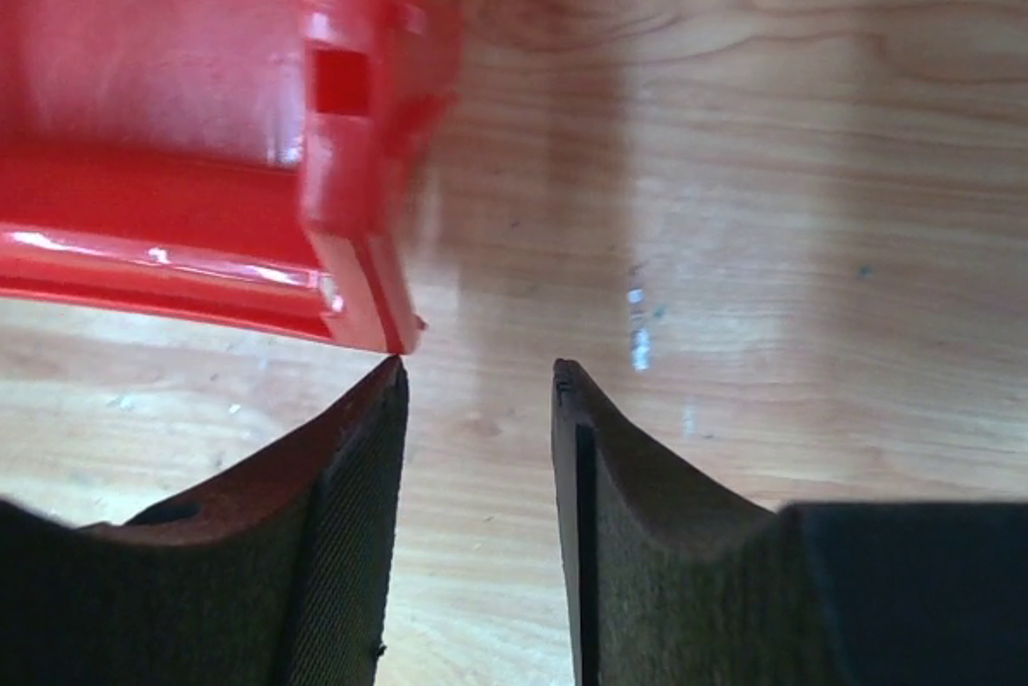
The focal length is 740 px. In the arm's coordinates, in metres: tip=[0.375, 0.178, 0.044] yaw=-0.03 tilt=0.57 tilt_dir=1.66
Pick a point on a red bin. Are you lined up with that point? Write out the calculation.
Red bin: at (124, 62)
Where the gripper would land: (495, 328)
Gap right in the picture ≈ -0.080 m
Gap up in the picture ≈ 0.061 m
Picture right, in the arm's axes = (cos(yaw), sin(yaw)) = (cos(-0.03), sin(-0.03)) = (1.000, -0.030)
Picture up, in the arm's axes = (-sin(yaw), cos(yaw)) = (0.030, 1.000)
Move = gap right × picture right + gap up × picture up = -0.080 × (1.000, -0.030) + 0.061 × (0.030, 1.000) = (-0.078, 0.063) m
New position = tip + move = (0.375, 0.178) + (-0.078, 0.063) = (0.297, 0.241) m
Distance to move = √((-0.078)² + 0.063²) = 0.100 m
Lined up (within 0.02 m)? 0.100 ≥ 0.02, so no
